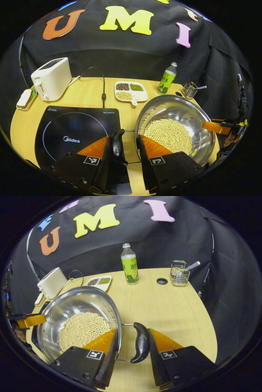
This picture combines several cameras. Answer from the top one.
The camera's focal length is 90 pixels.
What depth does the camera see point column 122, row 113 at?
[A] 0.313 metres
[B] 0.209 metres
A
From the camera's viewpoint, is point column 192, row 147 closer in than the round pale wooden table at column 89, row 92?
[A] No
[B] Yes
B
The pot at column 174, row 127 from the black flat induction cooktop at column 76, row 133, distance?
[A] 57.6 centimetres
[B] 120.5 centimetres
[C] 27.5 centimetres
C
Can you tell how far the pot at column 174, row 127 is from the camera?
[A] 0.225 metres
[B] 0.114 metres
A
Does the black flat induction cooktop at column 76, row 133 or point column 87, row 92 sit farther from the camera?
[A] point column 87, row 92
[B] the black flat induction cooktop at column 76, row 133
A
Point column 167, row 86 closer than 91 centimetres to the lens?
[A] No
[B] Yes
B
